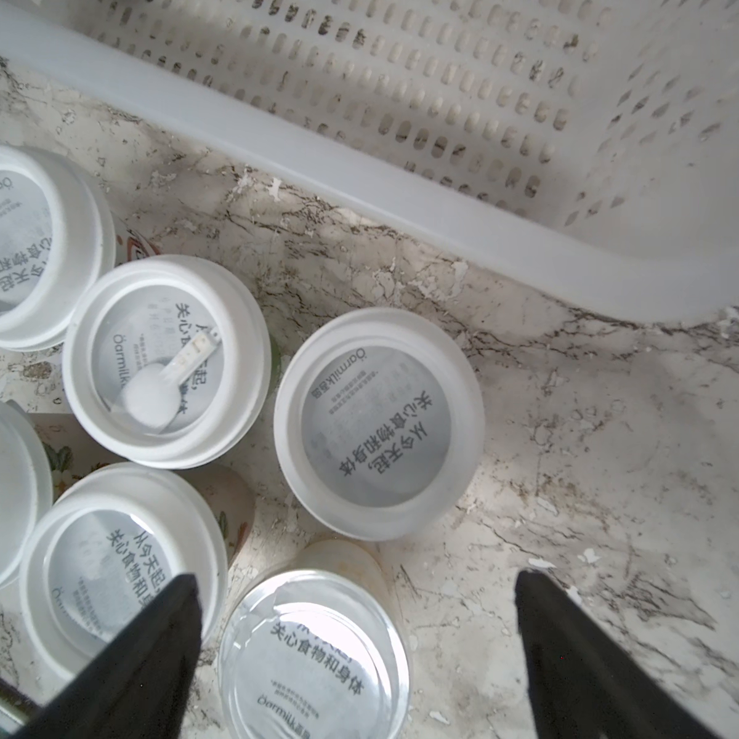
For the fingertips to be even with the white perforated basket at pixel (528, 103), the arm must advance 16.7cm.
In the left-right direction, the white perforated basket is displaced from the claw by 8.4cm right.
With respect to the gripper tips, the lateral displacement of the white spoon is 7.0cm left.
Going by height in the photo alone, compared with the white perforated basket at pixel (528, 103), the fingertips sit lower.
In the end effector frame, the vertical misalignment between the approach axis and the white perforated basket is 10.4cm up.
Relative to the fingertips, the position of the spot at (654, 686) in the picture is lower.
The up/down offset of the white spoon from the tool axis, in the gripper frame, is 1.5cm up.
